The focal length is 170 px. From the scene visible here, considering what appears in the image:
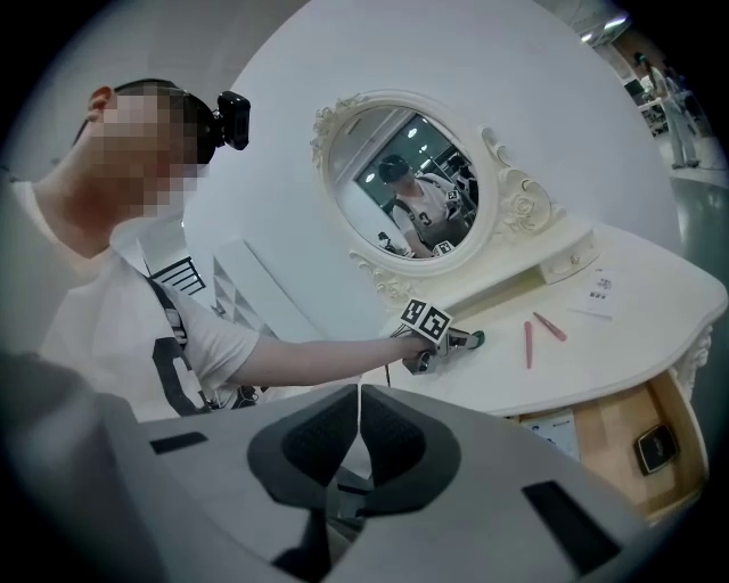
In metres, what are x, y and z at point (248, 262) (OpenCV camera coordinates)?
(-0.800, -0.280, 1.093)

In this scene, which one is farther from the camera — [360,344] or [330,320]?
[330,320]

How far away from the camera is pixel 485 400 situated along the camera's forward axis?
9.78 inches

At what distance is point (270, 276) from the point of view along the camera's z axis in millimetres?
1156

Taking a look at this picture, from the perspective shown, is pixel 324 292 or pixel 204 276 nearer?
pixel 324 292

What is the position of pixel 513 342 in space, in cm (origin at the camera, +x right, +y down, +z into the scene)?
(33.1, 8.9, 29.6)

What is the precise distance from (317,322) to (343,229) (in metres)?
0.730

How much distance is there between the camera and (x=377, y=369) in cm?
65.2

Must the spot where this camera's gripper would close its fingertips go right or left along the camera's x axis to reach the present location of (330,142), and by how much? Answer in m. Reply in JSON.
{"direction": "left", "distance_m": 0.099}

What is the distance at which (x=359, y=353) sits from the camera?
0.357 metres

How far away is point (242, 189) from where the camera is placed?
865 mm

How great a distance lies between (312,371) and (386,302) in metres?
0.457

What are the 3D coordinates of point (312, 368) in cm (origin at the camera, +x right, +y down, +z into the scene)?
(-9.6, 13.5, 32.7)

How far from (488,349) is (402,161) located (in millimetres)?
597

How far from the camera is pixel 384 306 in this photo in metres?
0.729

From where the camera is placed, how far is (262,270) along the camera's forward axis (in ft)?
3.721

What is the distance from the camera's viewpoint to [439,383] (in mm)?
374

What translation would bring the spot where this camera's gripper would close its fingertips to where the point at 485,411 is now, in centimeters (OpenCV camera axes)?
(22.6, 14.0, 12.4)

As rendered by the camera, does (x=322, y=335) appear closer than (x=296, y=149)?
No

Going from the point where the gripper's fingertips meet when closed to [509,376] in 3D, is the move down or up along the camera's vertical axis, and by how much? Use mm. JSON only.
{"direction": "down", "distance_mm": 87}

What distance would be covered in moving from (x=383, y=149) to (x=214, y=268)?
135.3cm

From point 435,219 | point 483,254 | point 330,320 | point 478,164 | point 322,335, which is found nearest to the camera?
point 478,164

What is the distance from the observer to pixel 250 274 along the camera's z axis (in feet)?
3.499

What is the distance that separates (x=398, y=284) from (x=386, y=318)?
0.186m

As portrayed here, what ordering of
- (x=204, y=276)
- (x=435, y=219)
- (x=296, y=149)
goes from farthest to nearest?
(x=204, y=276) > (x=296, y=149) > (x=435, y=219)

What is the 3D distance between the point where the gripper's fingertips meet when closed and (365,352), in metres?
0.261

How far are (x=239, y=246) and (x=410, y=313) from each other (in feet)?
4.300
